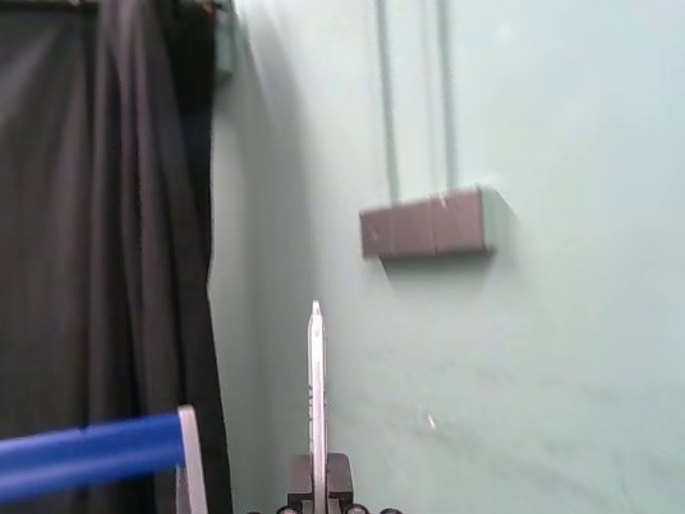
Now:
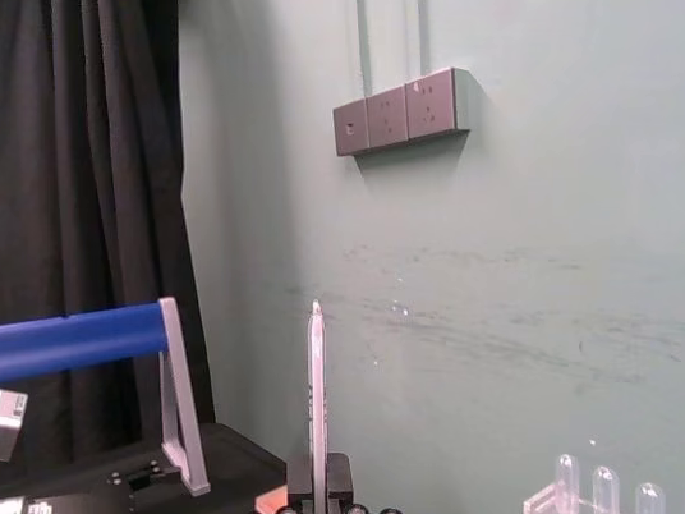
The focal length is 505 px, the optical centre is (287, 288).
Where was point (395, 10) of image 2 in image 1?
[422, 125]
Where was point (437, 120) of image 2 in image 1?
[464, 237]
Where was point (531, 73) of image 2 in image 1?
[559, 198]
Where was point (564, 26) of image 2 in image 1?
[591, 157]
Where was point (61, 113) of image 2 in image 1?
[98, 205]
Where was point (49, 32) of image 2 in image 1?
[92, 129]
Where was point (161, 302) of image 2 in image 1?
[180, 414]
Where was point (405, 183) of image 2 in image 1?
[432, 291]
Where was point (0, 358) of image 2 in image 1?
[16, 474]
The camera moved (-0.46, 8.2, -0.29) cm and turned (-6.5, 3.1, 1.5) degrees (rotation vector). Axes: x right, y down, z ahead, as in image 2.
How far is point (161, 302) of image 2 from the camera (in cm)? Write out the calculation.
Same point in image 1: (180, 414)
Lens distortion: small
Without the rotation = (180, 414) rotated by (6.5, -3.1, -1.5) degrees = (156, 359)
Disparity in y = 359 − 302 = 57 px
Pixels from centre = 359 − 288 = 71 px
Depth = (focal length × move down − pixels from centre × move ahead) ÷ disparity = (505 × 8.2 − 71 × (-0.29)) ÷ 57 = (4141 − (-20.59)) ÷ 57 = 4161.59 ÷ 57 = 73.0 cm
